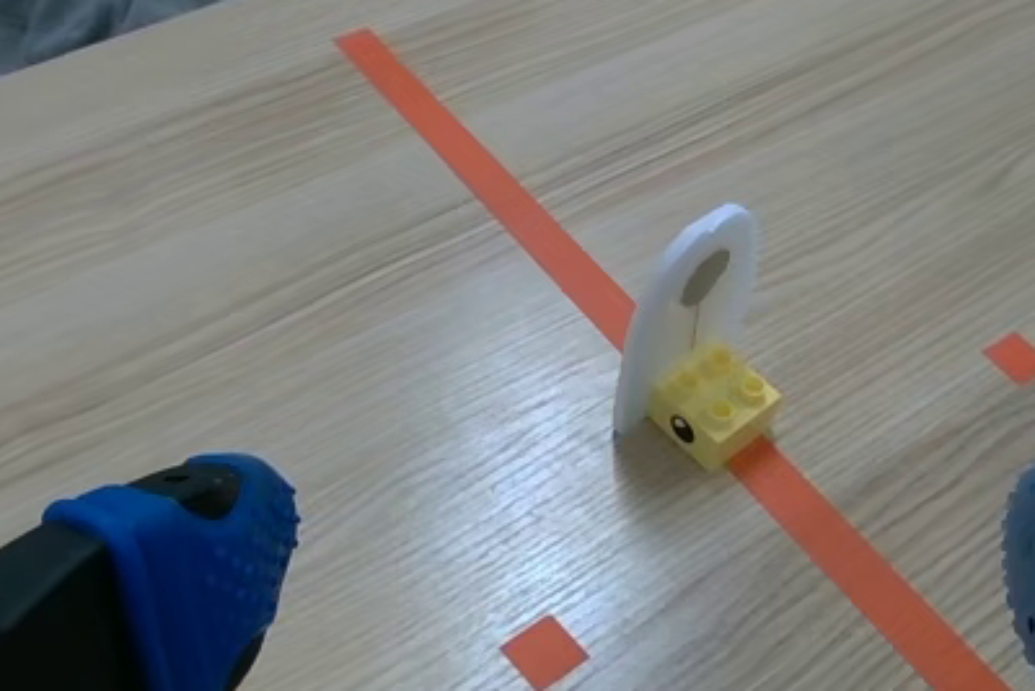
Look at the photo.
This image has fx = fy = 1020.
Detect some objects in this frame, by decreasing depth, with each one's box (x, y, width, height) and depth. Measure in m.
1. yellow toy block: [647, 344, 134, 127]; 0.348 m
2. white plastic piece: [613, 204, 145, 231]; 0.333 m
3. orange tape square: [502, 616, 85, 75]; 0.320 m

